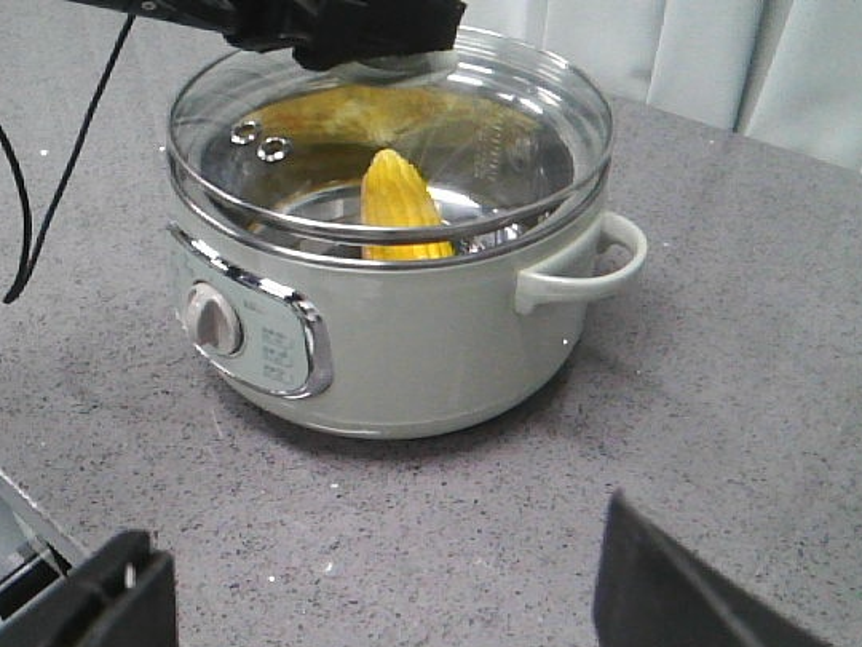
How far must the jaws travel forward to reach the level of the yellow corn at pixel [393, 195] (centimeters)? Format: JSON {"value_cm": 36.8}
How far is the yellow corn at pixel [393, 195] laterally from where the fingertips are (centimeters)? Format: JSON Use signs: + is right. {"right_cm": 1.0}
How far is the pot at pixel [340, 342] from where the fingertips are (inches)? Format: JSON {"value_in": 10.1}
